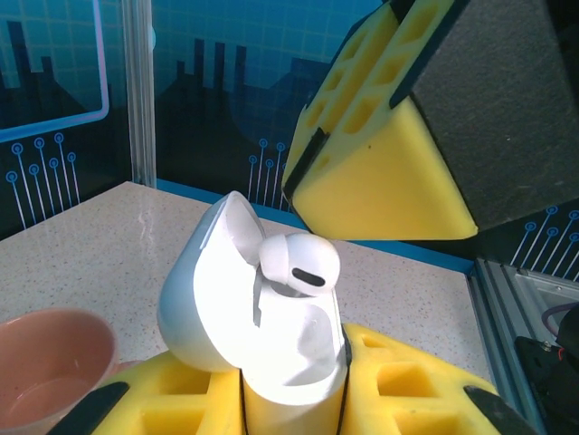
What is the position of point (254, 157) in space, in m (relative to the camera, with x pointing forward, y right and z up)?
(0.730, -0.072, 0.123)

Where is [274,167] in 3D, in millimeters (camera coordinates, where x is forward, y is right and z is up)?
(725, -31, 102)

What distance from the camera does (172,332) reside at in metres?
0.064

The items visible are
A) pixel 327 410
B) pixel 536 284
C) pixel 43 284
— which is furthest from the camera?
pixel 536 284

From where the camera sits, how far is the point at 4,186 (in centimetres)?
51.9

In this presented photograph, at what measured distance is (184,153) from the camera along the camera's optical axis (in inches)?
30.44

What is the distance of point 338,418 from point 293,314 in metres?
0.022

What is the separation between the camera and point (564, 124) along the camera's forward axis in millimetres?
70

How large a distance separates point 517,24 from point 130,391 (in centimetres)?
9.5

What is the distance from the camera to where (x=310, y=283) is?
7.8 cm

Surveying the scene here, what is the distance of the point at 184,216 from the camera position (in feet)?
2.180

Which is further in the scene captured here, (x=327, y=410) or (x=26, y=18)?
(x=26, y=18)

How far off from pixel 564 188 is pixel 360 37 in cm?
6.8

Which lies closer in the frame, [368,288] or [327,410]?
[327,410]

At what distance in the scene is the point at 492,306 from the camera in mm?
549

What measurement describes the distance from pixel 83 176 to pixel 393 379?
0.723 meters

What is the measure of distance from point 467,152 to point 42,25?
65.8 centimetres

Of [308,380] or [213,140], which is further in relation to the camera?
[213,140]

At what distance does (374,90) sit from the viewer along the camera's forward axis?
0.078 metres

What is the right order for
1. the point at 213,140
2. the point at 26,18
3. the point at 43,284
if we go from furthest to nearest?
the point at 213,140, the point at 26,18, the point at 43,284

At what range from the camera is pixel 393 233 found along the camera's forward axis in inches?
3.22

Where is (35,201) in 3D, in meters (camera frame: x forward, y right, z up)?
(0.574, -0.418, 0.025)

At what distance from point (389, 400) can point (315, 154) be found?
0.198ft
